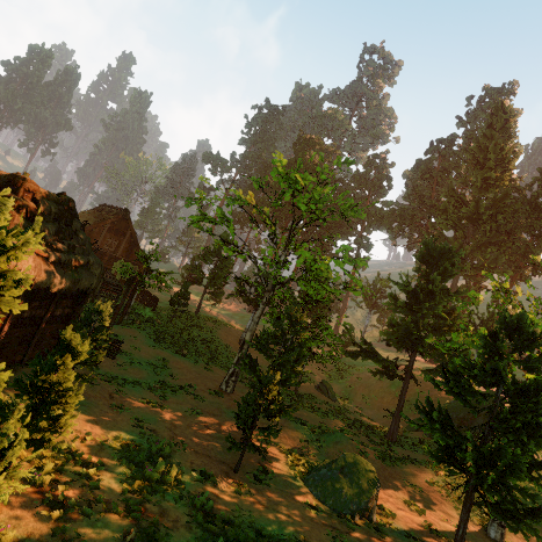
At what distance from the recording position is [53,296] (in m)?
15.0

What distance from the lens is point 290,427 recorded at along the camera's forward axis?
63.9 ft

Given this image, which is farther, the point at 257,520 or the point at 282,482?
the point at 282,482

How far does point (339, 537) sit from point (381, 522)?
2866mm

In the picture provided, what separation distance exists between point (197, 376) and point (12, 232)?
19.9 m

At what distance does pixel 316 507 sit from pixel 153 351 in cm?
1325

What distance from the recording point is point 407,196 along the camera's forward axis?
49.5 m

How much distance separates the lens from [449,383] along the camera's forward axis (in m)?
13.0

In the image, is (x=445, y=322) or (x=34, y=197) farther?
(x=445, y=322)

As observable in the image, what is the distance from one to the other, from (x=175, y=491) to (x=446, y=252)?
22291 mm

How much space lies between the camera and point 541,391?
12811 mm

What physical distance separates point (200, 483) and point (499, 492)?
9.03m

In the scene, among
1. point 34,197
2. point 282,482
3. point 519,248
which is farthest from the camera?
point 519,248

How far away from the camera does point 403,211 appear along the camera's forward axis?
47.7 m

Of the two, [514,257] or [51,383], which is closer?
[51,383]

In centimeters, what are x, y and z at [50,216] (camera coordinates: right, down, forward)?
(-839, -215, 1414)

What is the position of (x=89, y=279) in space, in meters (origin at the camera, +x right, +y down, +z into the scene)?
(-7.55, 0.25, 15.76)

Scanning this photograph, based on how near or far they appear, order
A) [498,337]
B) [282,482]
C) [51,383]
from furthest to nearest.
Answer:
1. [282,482]
2. [498,337]
3. [51,383]

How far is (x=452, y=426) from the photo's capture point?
13.3 m

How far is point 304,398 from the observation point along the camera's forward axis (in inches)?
1040

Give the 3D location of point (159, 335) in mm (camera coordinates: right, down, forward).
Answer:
(-7655, 4319, 26330)

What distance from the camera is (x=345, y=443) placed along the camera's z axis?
19.1 meters

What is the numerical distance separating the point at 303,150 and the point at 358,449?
153ft
